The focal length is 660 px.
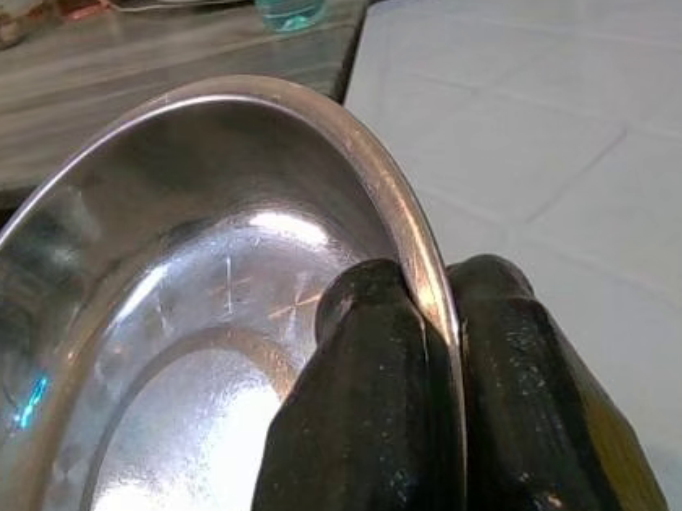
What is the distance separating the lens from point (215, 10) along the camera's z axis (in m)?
0.765

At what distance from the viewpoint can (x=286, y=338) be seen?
145 millimetres

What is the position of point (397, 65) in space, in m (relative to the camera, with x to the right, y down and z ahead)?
(0.043, -0.142, 0.490)

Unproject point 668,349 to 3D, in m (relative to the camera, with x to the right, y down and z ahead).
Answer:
(0.102, 0.029, 0.202)

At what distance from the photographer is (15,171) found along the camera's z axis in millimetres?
477

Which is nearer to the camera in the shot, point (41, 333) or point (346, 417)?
point (346, 417)

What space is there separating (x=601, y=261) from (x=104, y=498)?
18.4cm

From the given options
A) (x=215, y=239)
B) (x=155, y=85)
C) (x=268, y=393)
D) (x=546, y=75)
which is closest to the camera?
(x=268, y=393)

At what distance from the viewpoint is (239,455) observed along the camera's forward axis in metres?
0.140

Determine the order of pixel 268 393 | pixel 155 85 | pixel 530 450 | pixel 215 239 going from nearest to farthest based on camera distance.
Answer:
pixel 530 450 → pixel 268 393 → pixel 215 239 → pixel 155 85

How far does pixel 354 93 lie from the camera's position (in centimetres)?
45.9

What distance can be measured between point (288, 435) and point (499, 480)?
2.1 centimetres

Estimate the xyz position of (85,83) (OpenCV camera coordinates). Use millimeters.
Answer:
(-242, -164, 637)

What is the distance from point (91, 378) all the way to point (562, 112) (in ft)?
0.934

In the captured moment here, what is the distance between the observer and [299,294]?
14.7cm

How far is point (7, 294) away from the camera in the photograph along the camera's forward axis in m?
0.182

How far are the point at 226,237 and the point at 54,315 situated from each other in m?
0.058

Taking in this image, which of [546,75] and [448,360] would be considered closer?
[448,360]

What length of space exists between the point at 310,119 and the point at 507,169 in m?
0.225

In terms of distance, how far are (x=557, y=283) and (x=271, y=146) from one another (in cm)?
14.2

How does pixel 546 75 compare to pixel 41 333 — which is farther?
pixel 546 75

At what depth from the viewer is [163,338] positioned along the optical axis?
0.174 m

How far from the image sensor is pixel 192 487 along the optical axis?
14.7 cm
